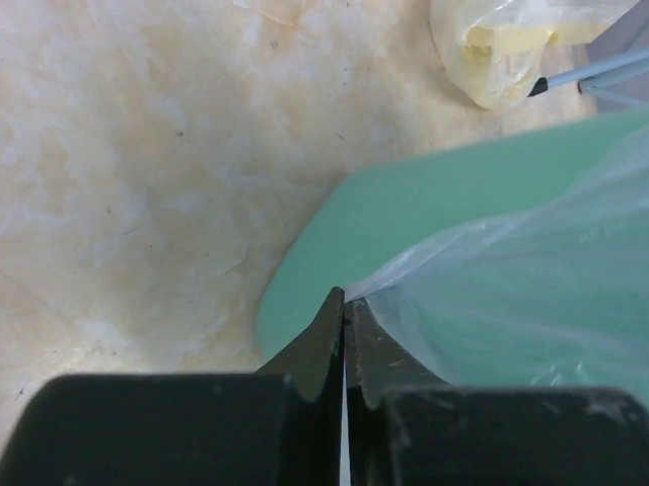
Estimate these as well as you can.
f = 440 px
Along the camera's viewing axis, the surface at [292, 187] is 32.6 centimetres out.
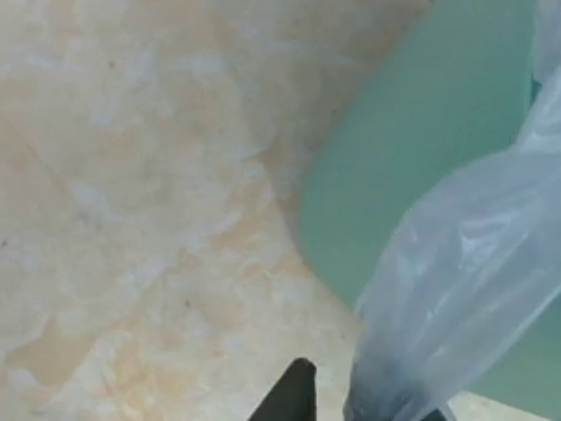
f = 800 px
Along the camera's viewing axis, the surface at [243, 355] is 41.2 centimetres out.
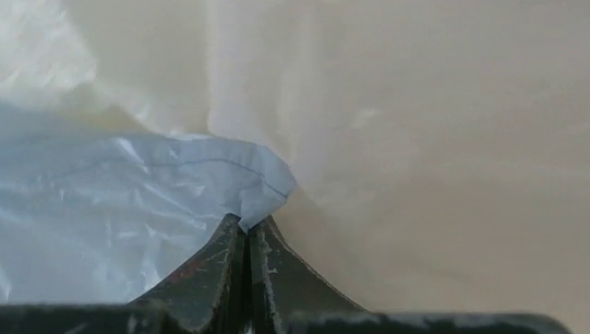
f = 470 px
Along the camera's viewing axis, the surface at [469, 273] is 19.4 centimetres out.
